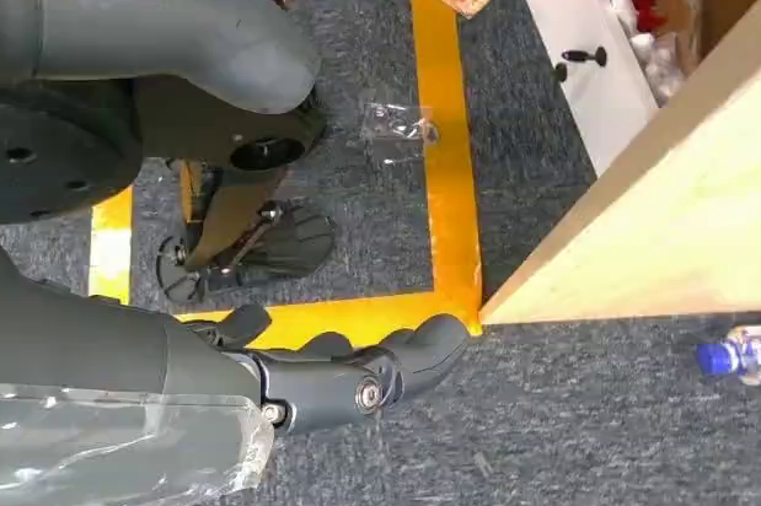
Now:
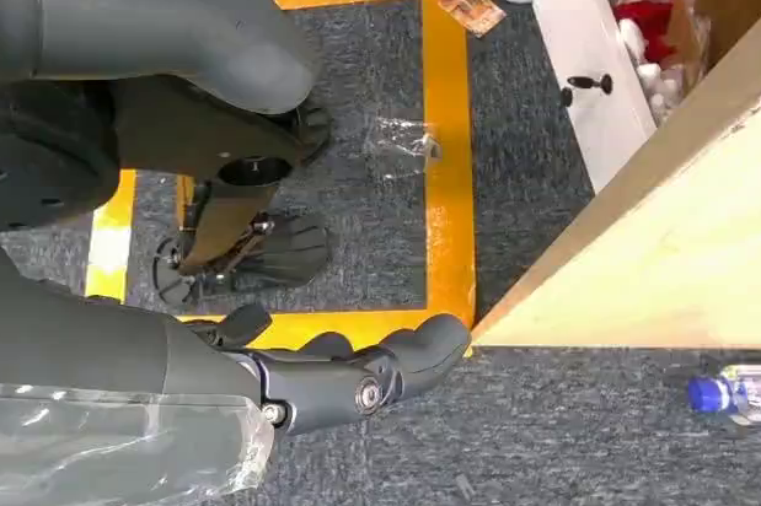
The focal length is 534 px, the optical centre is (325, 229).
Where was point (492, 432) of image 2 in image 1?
[506, 409]
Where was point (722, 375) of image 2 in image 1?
[729, 338]
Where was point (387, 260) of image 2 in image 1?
[392, 245]
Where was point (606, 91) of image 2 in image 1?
[601, 63]
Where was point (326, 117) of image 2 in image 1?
[322, 105]
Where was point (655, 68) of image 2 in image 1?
[649, 37]
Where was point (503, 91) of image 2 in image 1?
[496, 71]
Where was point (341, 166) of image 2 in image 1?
[339, 154]
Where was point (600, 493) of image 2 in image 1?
[617, 461]
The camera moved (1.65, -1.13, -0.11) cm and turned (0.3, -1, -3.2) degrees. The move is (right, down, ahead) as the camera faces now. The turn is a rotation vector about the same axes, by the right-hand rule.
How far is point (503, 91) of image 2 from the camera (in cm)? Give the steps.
Match in image 1: (496, 71)
Lens distortion: small
Corrected for the turn = (496, 71) rotated by (-0.3, 1, 3.2) degrees = (515, 83)
Shift in x = 515 - 503 = 12 px
Pixels from centre = 515 - 325 = 190 px
Depth = (focal length * move right - pixels from centre * move ahead) / shift = (534 * 1.65 - 190 * (-0.11)) / 12 = (881.1 - (-20.9)) / 12 = 902 / 12 = 75.2 cm
